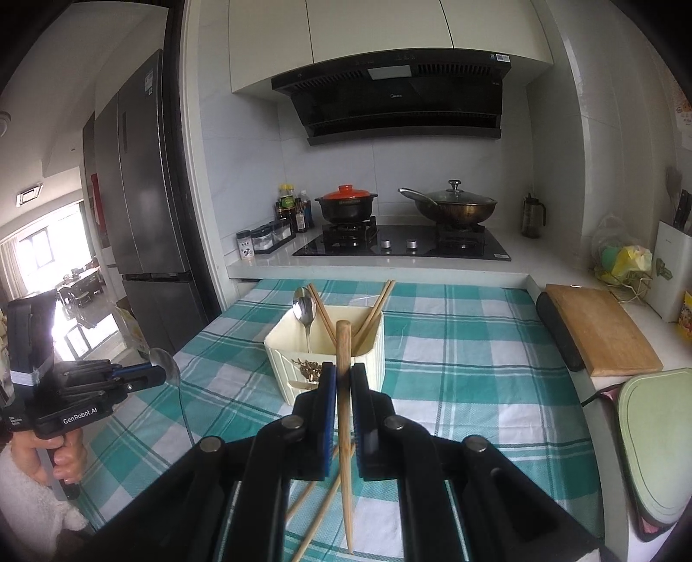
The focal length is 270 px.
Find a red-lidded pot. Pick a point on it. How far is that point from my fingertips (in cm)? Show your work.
Where the fingertips would meet: at (343, 372), depth ≈ 12.9 cm
Red-lidded pot: at (346, 202), depth ≈ 94.8 cm
Ahead = object depth - fingertip depth = 94.8 - 12.9 = 81.9 cm
Right of the fingertips ≈ 1.6 cm
Down from the fingertips ≈ -39.5 cm
Straight-line distance = sqrt(ahead^2 + right^2 + down^2) = sqrt(81.9^2 + 1.6^2 + (-39.5)^2) = 90.9 cm
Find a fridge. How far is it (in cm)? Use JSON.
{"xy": [138, 172], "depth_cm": 83.0}
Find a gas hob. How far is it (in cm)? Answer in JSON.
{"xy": [402, 246], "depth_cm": 91.0}
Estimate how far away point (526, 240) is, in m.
0.897
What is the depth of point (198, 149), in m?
0.724
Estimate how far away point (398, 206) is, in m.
1.219
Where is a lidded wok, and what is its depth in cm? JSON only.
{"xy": [454, 207], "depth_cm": 77.6}
